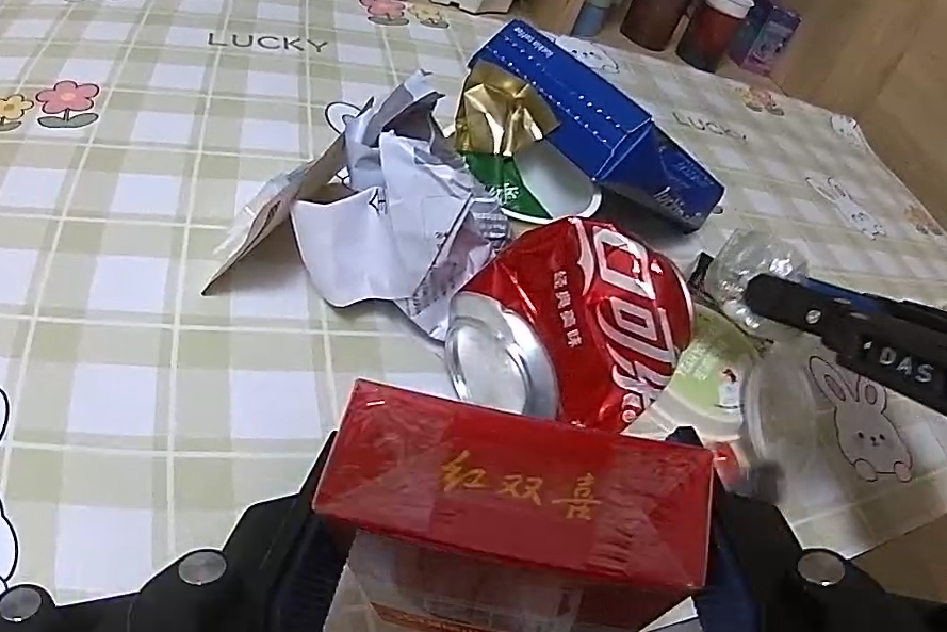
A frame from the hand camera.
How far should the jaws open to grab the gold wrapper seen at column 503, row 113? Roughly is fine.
Approximately 5 cm.
